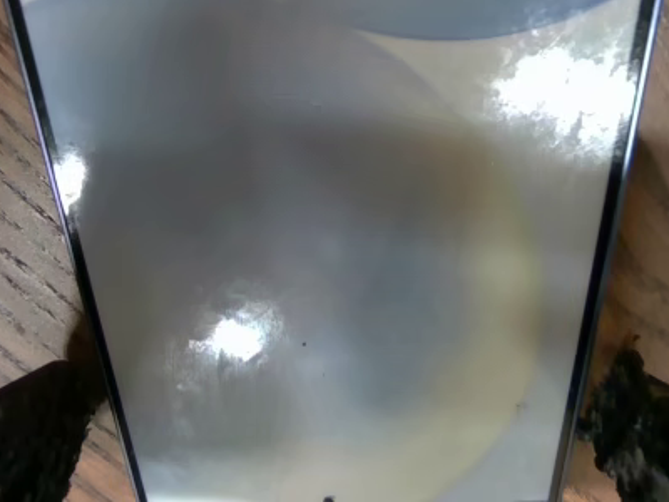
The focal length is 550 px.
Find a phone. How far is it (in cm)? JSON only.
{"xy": [350, 151], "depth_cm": 7.0}
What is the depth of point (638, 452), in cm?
8.7
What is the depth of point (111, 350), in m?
0.085
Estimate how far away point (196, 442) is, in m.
0.090
